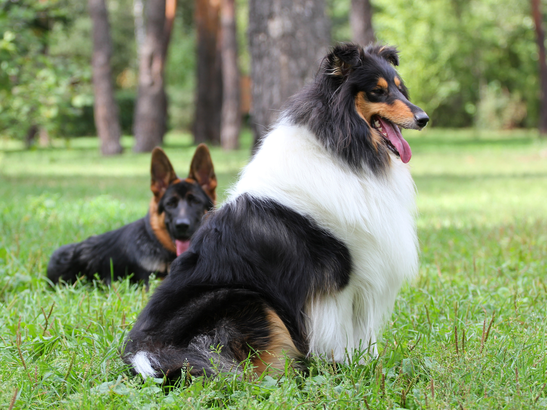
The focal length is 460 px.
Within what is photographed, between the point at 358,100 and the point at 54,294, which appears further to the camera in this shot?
the point at 54,294

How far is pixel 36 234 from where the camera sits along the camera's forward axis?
552 cm

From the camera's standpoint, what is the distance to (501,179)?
11.4 meters

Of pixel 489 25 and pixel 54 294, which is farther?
pixel 489 25

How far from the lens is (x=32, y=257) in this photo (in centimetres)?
458

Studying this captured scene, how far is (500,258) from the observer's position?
4.93 m

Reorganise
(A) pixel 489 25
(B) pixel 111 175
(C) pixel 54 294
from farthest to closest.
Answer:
(A) pixel 489 25 → (B) pixel 111 175 → (C) pixel 54 294

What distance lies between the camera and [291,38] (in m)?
6.74

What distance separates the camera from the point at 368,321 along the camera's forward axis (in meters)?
2.73

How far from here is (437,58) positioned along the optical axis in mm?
32344

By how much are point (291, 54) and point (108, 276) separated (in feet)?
13.8

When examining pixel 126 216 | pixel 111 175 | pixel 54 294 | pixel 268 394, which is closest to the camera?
pixel 268 394

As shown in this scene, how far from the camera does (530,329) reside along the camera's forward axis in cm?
290

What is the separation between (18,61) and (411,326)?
8397 millimetres

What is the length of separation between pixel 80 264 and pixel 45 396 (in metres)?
2.15

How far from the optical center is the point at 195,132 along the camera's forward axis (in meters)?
21.9

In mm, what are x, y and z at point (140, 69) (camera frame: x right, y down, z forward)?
(-5083, -5177, 17562)

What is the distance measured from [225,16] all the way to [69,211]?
13.5m

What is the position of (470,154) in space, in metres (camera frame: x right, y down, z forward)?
(7.90, -2.03, 18.38)

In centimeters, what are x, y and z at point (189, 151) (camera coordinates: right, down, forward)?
(-343, -218, 1867)

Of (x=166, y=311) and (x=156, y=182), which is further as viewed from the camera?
(x=156, y=182)

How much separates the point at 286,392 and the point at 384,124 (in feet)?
5.22

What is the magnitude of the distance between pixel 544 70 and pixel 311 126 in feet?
85.7
